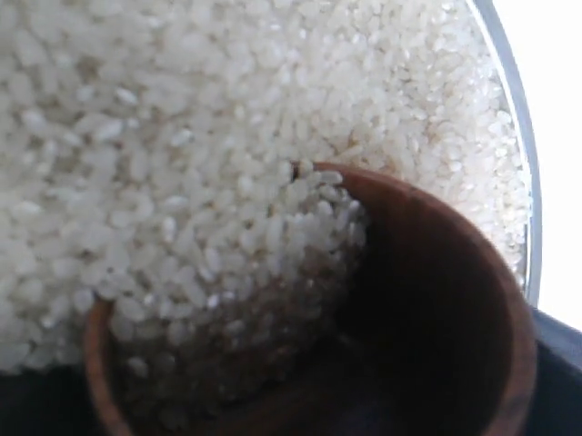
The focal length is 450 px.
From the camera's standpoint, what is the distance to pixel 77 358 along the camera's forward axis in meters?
0.078

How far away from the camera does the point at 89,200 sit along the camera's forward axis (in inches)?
3.16

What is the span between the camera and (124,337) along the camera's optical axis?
0.270ft

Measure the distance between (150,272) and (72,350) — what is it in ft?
0.059

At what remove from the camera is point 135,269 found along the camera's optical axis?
8.3cm

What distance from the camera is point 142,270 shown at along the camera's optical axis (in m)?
0.083

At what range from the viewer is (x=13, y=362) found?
0.073 meters

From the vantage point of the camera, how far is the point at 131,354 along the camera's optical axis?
0.084m

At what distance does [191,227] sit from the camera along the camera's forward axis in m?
0.088

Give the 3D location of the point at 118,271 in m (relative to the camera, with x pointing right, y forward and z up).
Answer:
(-0.031, 0.082, -0.013)

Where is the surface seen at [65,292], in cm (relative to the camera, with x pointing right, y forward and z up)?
(-3.9, 7.8, -1.6)
